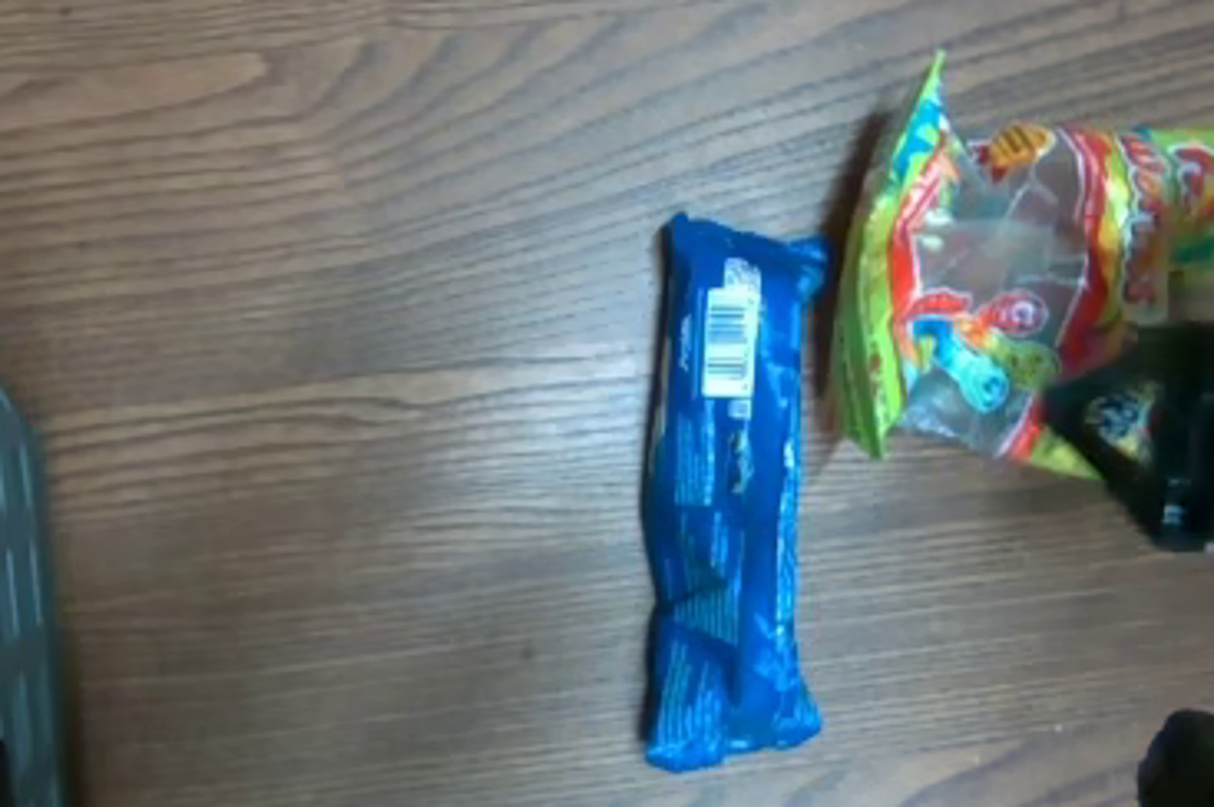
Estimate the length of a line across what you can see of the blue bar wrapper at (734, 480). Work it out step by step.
True size ≈ 18.0 cm
Opposite edges: (730, 753), (738, 234)
Apparent size = √((738 − 730)² + (753 − 234)²) = 519 px
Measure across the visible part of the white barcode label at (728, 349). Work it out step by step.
True size ≈ 3.7 cm
Opposite edges: (726, 394), (733, 285)
Apparent size = √((733 − 726)² + (394 − 285)²) = 109 px
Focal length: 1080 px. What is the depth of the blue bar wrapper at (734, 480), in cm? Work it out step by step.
Depth = focal length × true size / apparent size = 1080 × 18.0 / 519 = 37.5 cm
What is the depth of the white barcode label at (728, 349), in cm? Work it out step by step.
Depth = focal length × true size / apparent size = 1080 × 3.7 / 109 = 36.7 cm
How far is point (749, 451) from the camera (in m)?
0.367
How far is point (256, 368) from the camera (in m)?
0.386
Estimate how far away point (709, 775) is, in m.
0.386
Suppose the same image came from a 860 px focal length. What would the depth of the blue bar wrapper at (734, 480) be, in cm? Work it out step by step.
Depth = focal length × true size / apparent size = 860 × 18.0 / 519 = 29.8 cm
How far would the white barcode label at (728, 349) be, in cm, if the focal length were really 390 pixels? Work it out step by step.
Depth = focal length × true size / apparent size = 390 × 3.7 / 109 = 13.2 cm
